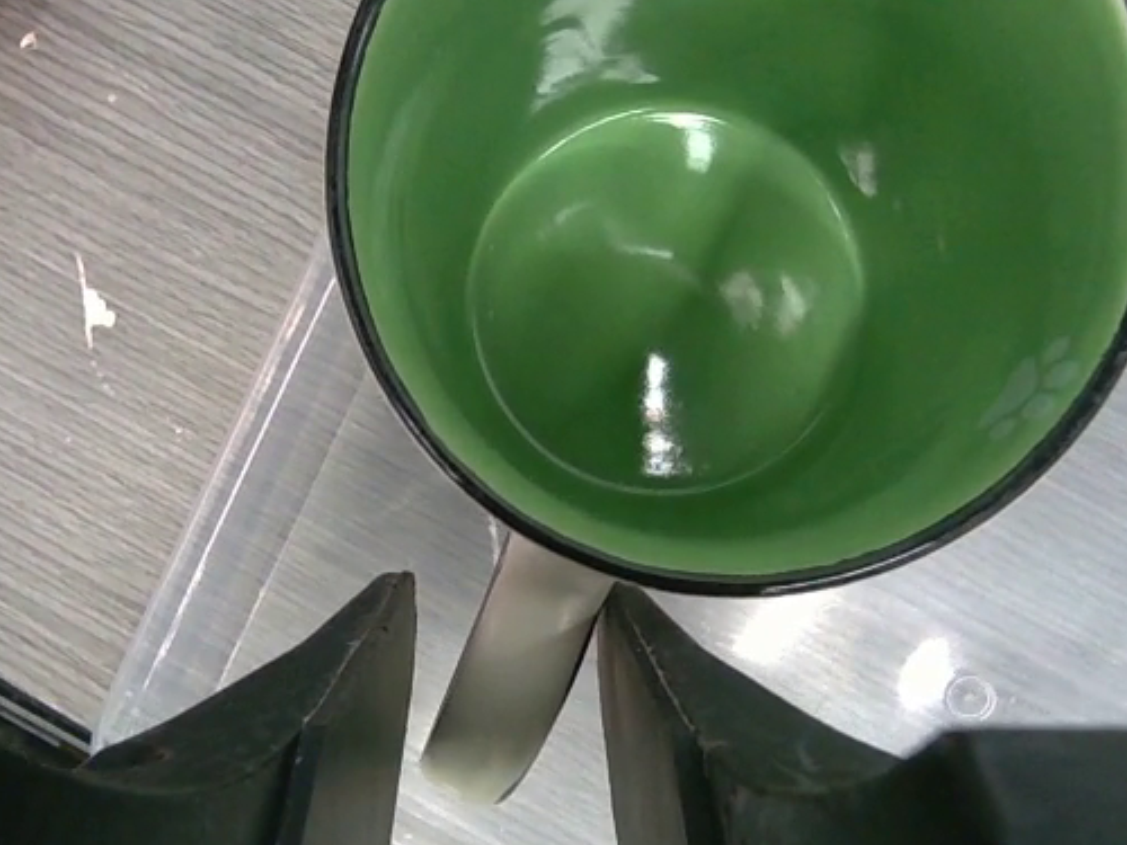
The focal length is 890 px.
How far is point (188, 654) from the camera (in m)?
0.229
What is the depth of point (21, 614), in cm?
23.2
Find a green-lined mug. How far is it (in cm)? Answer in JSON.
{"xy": [751, 248], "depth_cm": 17.2}
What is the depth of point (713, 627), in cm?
22.0
